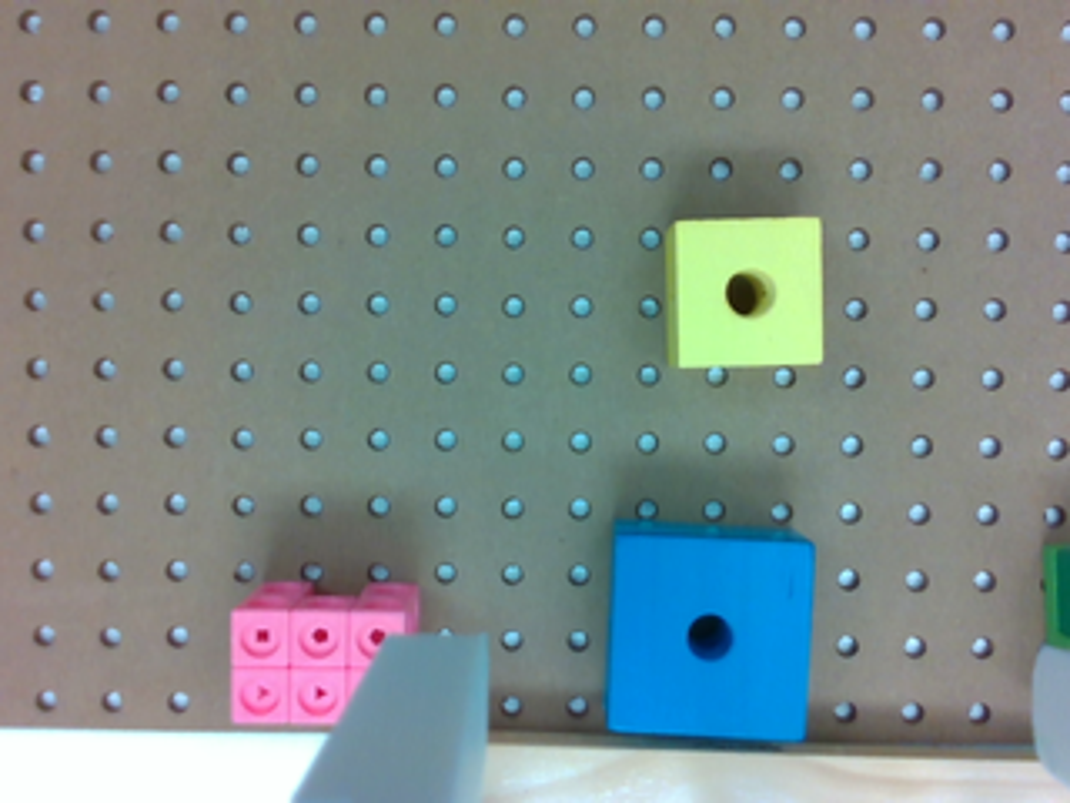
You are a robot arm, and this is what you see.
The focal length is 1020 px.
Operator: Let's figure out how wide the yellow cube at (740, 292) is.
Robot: 5.0cm.
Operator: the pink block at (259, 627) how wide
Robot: 1.8cm.
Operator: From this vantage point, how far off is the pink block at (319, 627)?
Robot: 34.9cm.
